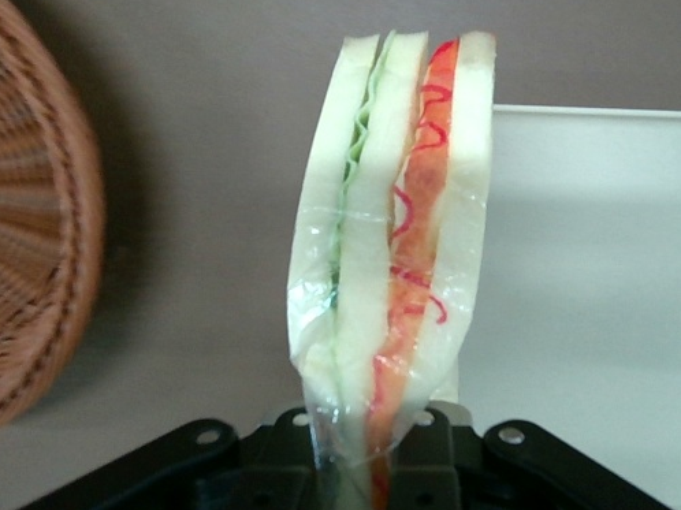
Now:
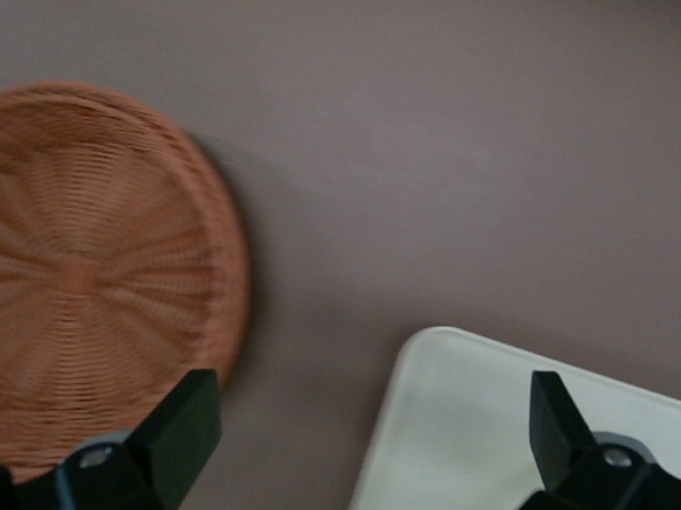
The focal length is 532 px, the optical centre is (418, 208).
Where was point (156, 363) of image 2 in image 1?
[32, 268]
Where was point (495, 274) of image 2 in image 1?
[445, 13]
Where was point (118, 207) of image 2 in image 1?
out of view
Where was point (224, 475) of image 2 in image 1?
[179, 377]
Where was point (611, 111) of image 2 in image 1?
out of view
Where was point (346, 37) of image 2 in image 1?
out of view
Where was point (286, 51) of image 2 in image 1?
out of view
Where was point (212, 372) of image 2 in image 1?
on the gripper
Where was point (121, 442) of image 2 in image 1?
on the gripper
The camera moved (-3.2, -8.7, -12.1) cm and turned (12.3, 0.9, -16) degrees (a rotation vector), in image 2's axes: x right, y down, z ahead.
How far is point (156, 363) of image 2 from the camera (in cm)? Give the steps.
Match in image 1: (32, 268)
Lens distortion: small
Without the rotation = (32, 268) rotated by (-12.3, -0.9, 16) degrees = (-9, 271)
Parallax in x = -9 - 156 = -165 px
Pixels from centre = -9 - 418 = -427 px
Depth = (focal length · move right - pixels from centre · move ahead) / parallax = (532 · (-3.2) - (-427) · (-12.1)) / (-165) = (-1702.4 - 5166.7) / (-165) = -6869.1 / (-165) = 41.6 cm
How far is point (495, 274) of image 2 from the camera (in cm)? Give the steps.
Match in image 1: (445, 13)
Lens distortion: small
Without the rotation = (445, 13) rotated by (-12.3, -0.9, 16) degrees = (470, 146)
Parallax in y = 146 - 274 = -128 px
Pixels from centre = 146 - 208 = -62 px
Depth = (focal length · move down - pixels from centre · move ahead) / parallax = (532 · (-8.7) - (-62) · (-12.1)) / (-128) = (-4628.4 - 750.2) / (-128) = -5378.6 / (-128) = 42.0 cm
